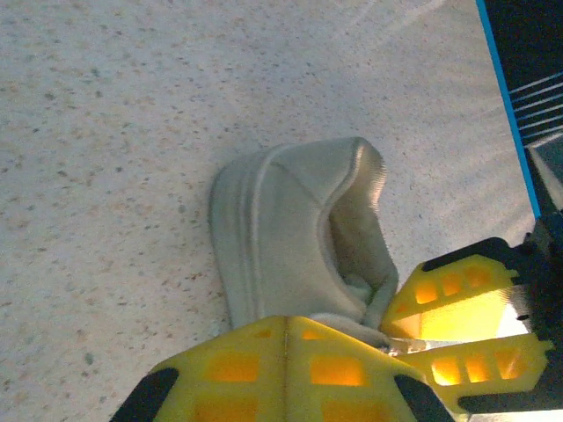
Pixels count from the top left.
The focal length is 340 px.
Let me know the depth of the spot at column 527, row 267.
14.6 cm
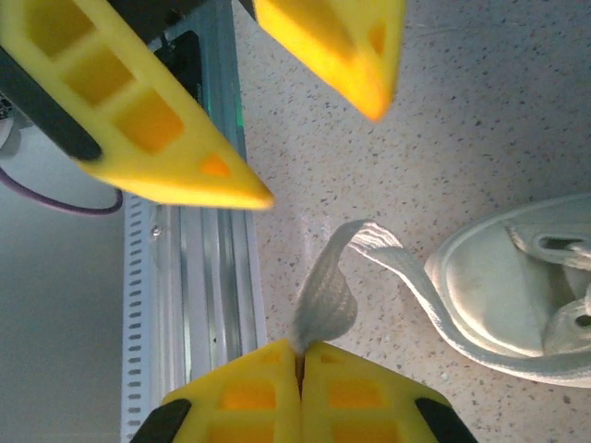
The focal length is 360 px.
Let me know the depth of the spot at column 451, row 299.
19.0 cm
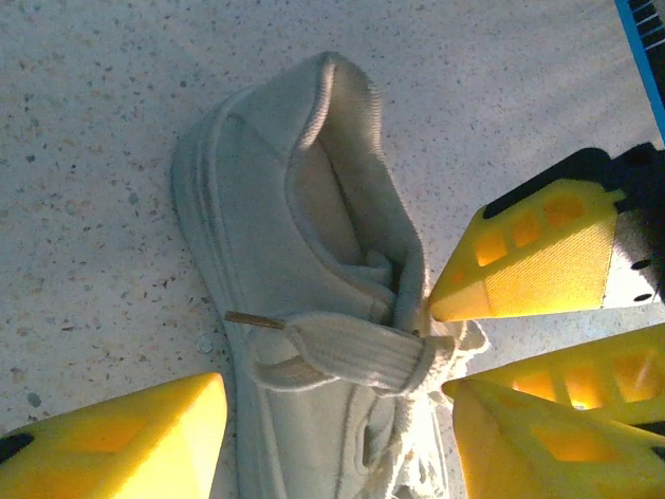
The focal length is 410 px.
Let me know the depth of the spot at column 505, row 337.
30.4 cm
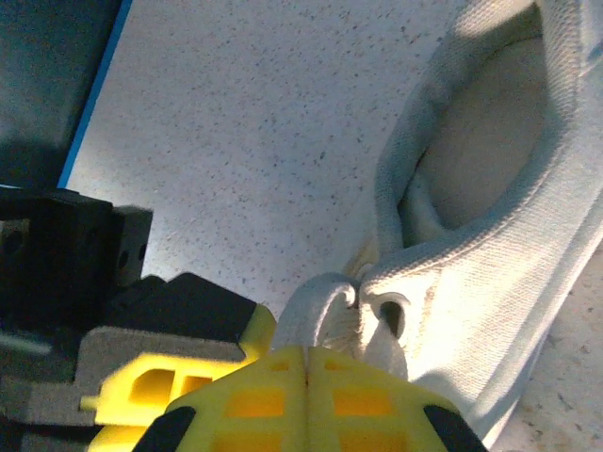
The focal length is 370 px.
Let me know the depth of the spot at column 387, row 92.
21.5 cm
